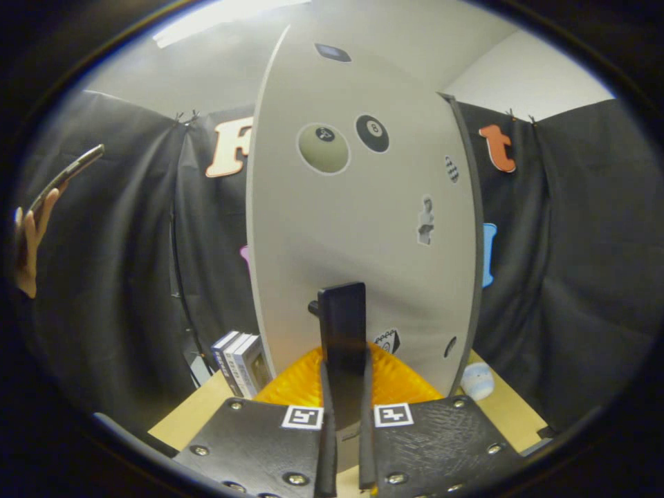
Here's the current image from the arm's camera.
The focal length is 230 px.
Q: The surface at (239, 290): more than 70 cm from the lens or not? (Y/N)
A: N
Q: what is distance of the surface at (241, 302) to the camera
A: Its depth is about 35.2 cm.
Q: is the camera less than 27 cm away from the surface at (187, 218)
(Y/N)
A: N
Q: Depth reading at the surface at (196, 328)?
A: Approximately 36.5 cm.
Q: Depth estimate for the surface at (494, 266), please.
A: I'd estimate 51.7 cm.
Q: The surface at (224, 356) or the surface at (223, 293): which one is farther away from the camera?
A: The more distant is the surface at (223, 293).
